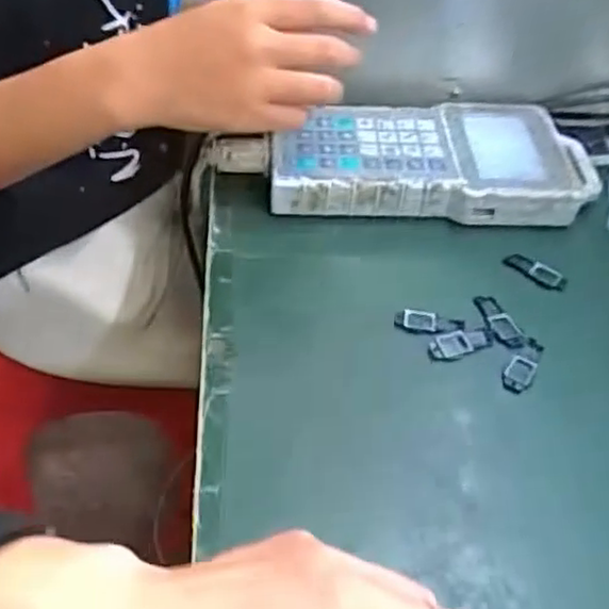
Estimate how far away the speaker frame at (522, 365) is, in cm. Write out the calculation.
Endpoints: (536, 340), (508, 390)
Real size ~ 3.3 cm
Apparent size = sqrt((536 - 508)**2 + (390 - 340)**2) = 57 px
Focal length ~ 740 px
Depth = focal length * real size / apparent size = 740 * 3.3 / 57 = 42.8 cm
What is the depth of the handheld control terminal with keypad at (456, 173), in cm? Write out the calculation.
Endpoints: (270, 169), (596, 169)
Real size ~ 23.1 cm
Apparent size = 596 - 270 = 326 px
Depth = focal length * real size / apparent size = 740 * 23.1 / 326 = 52.4 cm
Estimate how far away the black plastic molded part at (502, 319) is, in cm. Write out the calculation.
Endpoints: (477, 296), (519, 347)
Real size ~ 3.9 cm
Apparent size = sqrt((519 - 477)**2 + (347 - 296)**2) = 66 px
Depth = focal length * real size / apparent size = 740 * 3.9 / 66 = 43.7 cm
